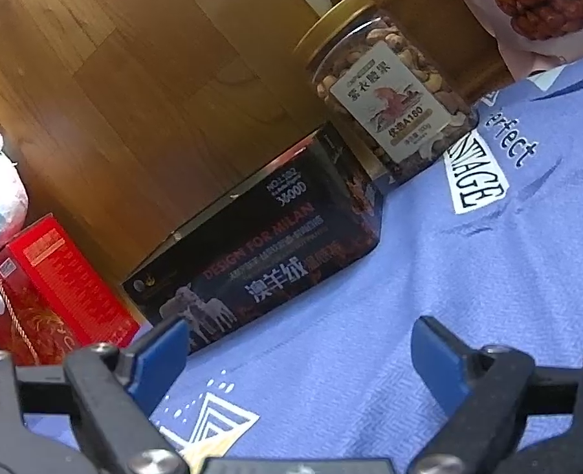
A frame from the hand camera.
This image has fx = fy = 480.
[request] What's the z-distance of the box near (x=259, y=261) from the camera?
A. 22.5 centimeters
B. 34.6 centimeters
[reply] B
[request] the depth at point (x=92, y=156)?
A. 30.4 centimeters
B. 55.5 centimeters
C. 101.2 centimeters
[reply] B
[request] is point (x=8, y=274) closer than 23 centimeters to the camera
A. Yes
B. No
[reply] B
